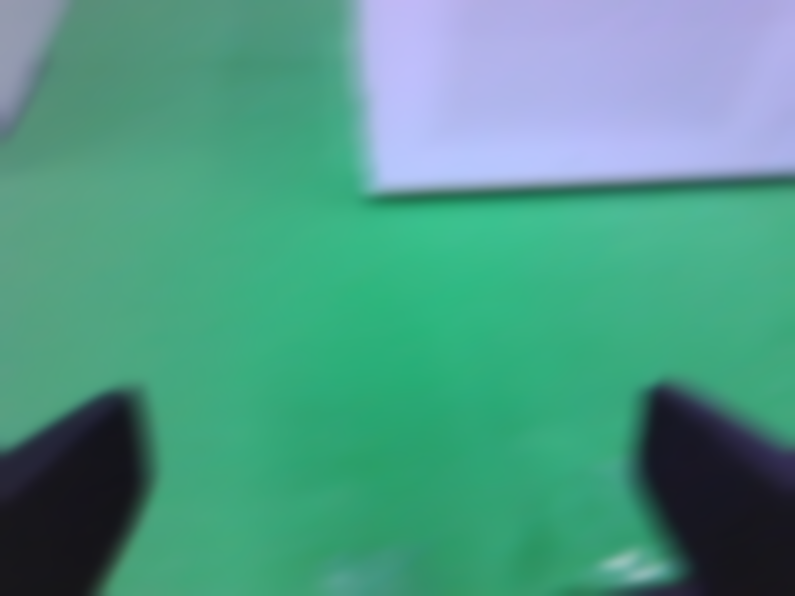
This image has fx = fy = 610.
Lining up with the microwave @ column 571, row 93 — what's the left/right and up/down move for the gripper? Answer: You'd go 15.1 centimeters right and 2.9 centimeters up.
